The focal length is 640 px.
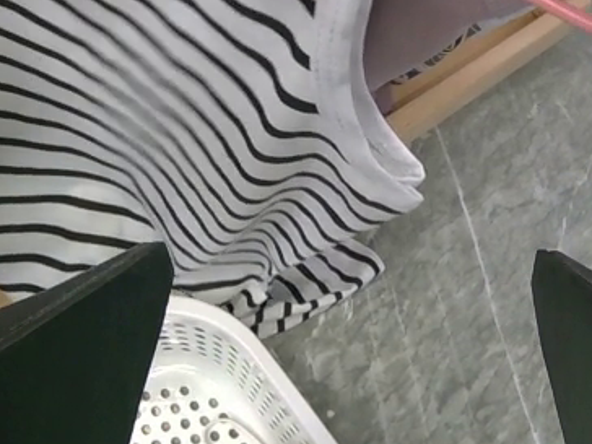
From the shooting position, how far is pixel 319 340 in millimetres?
462

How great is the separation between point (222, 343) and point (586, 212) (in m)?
0.319

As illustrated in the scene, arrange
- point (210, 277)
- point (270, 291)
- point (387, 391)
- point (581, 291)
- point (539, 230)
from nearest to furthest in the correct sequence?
point (581, 291)
point (210, 277)
point (270, 291)
point (387, 391)
point (539, 230)

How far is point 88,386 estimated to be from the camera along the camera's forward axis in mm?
116

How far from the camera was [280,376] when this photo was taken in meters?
0.366

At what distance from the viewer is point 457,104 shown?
0.506m

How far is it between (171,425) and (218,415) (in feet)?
0.099

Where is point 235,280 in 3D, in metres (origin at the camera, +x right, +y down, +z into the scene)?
(-0.034, 0.034, 0.381)

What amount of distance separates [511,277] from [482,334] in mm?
52

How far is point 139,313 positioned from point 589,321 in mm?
89

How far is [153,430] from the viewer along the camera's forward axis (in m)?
0.431

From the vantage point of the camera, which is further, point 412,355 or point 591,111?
point 591,111

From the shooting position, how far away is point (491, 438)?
1.473ft

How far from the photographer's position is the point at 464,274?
485 mm

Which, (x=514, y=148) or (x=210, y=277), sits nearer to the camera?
(x=210, y=277)

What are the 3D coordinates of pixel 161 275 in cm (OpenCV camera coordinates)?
(-3.0, 1.2, 15.2)

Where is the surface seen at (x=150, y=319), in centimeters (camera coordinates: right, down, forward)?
(-3.1, 2.1, 14.5)

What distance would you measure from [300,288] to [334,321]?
0.042 m

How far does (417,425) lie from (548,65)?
33.6 cm

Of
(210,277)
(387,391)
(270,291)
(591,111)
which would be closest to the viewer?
(210,277)

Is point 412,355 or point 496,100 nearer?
point 412,355

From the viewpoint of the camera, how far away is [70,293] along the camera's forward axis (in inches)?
4.52

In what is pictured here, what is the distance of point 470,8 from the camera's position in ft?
0.812
